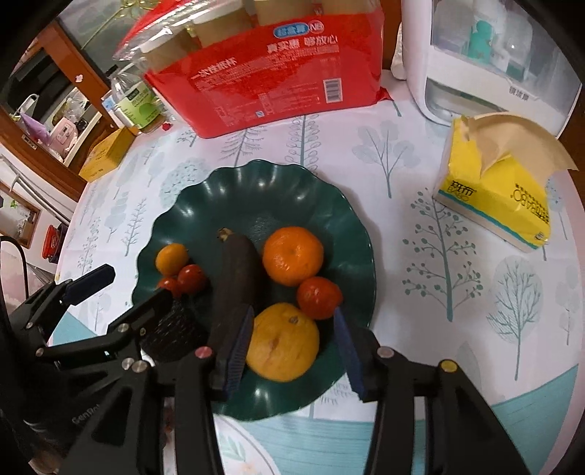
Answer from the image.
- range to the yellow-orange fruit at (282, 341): 124 mm
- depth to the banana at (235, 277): 162 mm
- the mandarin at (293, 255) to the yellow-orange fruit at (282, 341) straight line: 61 mm
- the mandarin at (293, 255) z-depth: 159 mm
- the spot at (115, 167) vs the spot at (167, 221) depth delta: 140 mm
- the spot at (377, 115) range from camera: 241 mm
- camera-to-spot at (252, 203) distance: 220 mm
